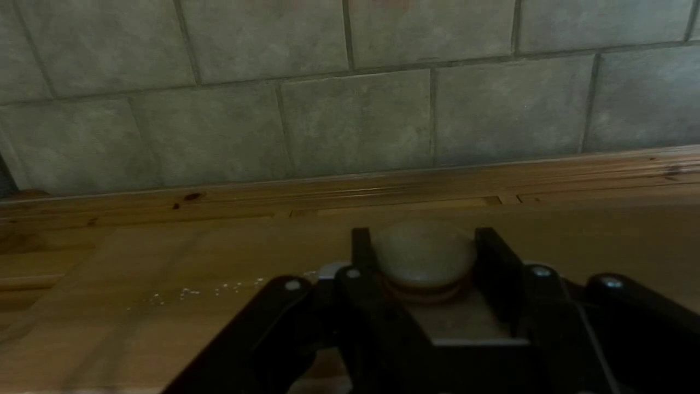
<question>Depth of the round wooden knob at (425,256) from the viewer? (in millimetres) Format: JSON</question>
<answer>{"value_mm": 164}</answer>
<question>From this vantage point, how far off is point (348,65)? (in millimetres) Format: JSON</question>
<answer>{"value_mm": 777}</answer>
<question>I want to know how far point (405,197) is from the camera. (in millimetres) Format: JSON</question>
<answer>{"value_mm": 753}</answer>
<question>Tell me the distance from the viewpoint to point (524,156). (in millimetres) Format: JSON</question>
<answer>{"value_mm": 848}</answer>
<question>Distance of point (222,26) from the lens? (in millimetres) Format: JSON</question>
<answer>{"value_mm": 753}</answer>
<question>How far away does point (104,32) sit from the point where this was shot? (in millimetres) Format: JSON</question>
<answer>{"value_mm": 765}</answer>
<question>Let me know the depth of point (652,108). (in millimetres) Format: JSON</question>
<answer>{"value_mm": 795}</answer>
